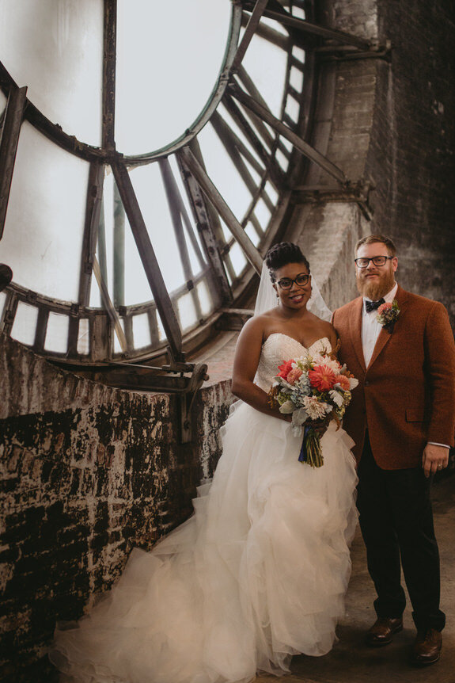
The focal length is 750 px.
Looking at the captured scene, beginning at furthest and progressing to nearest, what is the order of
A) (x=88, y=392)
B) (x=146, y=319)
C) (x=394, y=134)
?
(x=394, y=134) > (x=146, y=319) > (x=88, y=392)

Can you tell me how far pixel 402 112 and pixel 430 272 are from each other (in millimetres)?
1441

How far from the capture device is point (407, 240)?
640 cm

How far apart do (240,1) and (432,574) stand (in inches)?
150

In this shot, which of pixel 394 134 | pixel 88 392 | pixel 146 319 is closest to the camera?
pixel 88 392

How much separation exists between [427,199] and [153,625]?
4868mm

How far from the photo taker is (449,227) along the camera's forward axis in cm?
718

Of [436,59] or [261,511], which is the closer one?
[261,511]

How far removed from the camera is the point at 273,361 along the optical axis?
3481 millimetres

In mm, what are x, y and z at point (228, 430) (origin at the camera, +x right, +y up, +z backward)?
(4, -430, -3680)

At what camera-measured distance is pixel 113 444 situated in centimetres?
334

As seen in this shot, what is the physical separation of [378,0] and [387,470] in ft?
13.6

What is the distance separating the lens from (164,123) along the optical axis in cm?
451

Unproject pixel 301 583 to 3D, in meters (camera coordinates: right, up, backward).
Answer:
(0.31, -1.00, -3.18)

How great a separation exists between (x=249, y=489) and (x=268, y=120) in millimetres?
2711

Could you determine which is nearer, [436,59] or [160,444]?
[160,444]

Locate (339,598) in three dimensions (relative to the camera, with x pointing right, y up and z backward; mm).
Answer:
(474, -1088, -3261)

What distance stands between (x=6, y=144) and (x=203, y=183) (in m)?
1.58

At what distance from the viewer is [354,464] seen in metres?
3.39

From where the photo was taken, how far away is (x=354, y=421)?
11.1ft

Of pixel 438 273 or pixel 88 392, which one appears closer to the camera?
pixel 88 392

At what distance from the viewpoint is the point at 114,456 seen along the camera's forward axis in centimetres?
335

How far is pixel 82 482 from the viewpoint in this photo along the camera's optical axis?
10.5ft
